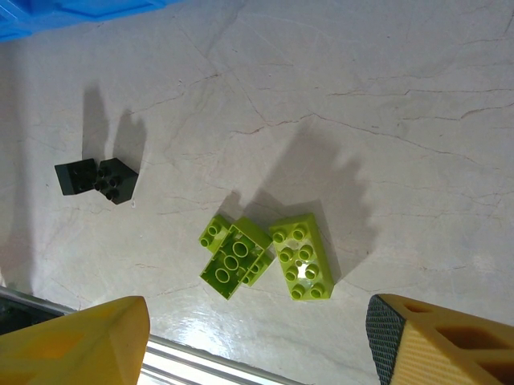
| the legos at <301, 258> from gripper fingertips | 146 mm |
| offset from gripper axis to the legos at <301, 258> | right: 34 mm, then down: 74 mm |
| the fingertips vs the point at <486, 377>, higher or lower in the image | higher |
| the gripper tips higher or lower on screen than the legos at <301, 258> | lower |
